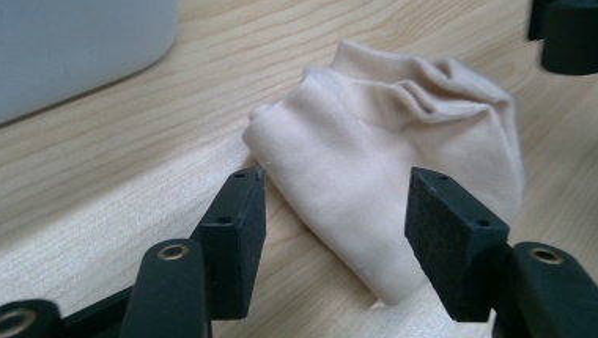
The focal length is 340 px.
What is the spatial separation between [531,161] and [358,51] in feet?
0.365

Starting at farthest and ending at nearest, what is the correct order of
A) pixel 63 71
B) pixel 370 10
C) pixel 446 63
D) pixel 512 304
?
pixel 370 10, pixel 446 63, pixel 63 71, pixel 512 304

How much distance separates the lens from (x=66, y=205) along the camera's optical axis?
4.61 inches

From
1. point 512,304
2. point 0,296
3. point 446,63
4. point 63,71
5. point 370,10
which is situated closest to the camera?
point 512,304

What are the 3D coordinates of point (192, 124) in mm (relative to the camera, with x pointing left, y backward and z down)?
(44, -143, -18)

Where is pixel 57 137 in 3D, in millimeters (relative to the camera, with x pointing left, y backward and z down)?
(90, -128, -12)

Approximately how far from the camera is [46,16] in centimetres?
10.3

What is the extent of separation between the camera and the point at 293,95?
109 millimetres

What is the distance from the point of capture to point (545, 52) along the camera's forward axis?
0.348 ft

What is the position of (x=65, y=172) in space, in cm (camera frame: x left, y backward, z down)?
(8.4, -12.3, 0.1)

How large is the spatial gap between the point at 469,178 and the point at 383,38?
11.0 cm

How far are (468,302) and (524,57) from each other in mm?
220

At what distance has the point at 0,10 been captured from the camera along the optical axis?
9.4cm

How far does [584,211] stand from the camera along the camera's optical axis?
0.169m

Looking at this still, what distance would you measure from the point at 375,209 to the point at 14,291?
0.370ft

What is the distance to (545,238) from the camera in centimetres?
15.5

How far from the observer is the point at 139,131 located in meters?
0.137

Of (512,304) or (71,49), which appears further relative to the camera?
(71,49)

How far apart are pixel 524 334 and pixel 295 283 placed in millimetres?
76

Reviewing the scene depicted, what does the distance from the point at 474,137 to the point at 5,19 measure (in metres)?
0.153

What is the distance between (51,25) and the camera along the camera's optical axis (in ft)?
0.347

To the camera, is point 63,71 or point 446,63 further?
point 446,63
